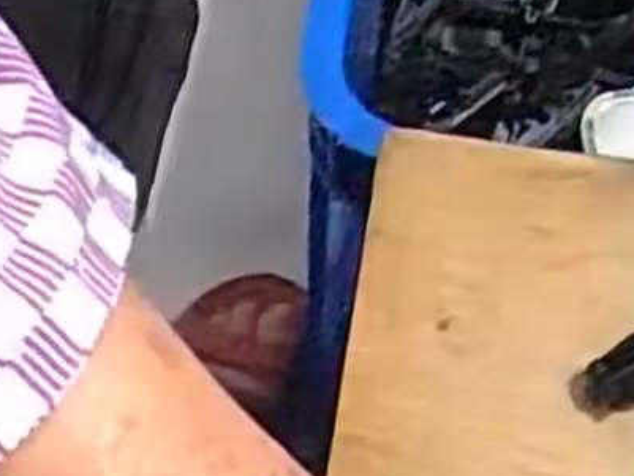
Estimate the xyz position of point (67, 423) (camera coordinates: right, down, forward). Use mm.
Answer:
(-42, 31, 210)

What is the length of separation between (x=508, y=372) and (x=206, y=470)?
16.4 centimetres

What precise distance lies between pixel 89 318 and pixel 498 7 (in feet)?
1.76

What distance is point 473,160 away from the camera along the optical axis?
396 mm

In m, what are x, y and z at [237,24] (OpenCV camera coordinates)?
(-0.066, -0.178, 1.060)

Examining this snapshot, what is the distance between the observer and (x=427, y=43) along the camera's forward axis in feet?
2.38

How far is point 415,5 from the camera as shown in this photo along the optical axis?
28.81 inches

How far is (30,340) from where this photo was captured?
0.691 ft

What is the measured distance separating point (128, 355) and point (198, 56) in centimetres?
86.6

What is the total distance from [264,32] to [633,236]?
2.313 feet

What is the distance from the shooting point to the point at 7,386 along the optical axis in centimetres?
20.8

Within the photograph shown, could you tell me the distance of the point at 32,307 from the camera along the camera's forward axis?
21.2 cm

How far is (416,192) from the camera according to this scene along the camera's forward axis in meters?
0.39

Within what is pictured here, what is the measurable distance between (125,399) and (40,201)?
3.8cm

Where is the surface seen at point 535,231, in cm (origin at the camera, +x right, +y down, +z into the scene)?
(6.7, -0.2, 38.8)

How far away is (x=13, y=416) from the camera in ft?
0.68

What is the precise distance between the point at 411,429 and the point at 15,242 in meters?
0.17

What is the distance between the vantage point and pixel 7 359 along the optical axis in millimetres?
209
